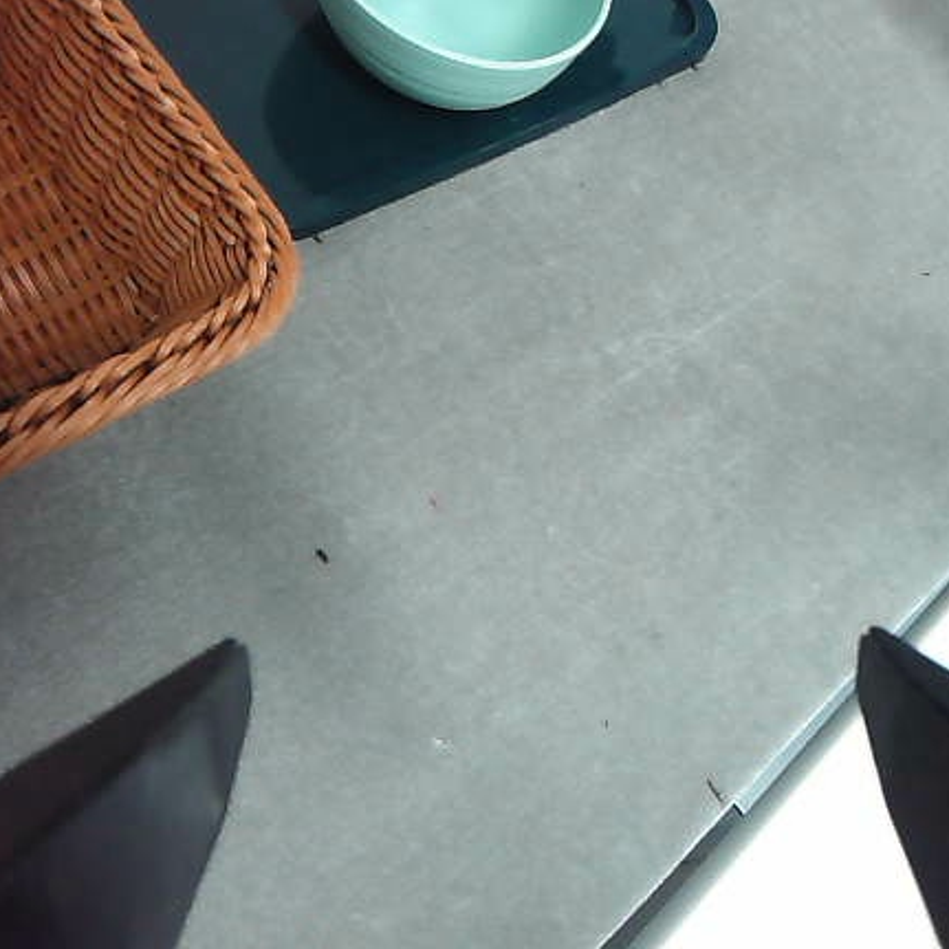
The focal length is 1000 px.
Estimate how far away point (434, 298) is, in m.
0.387
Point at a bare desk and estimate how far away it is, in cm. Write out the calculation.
Pixel: (674, 445)
Opposite edges: (417, 196), (824, 717)
Size in the image = √((824 - 417)² + (717 - 196)²) = 661 px
True size ≈ 25.7 cm
Depth = focal length · true size / size in the image = 1000 · 25.7 / 661 = 38.9 cm
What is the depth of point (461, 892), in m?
0.312
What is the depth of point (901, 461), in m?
0.440
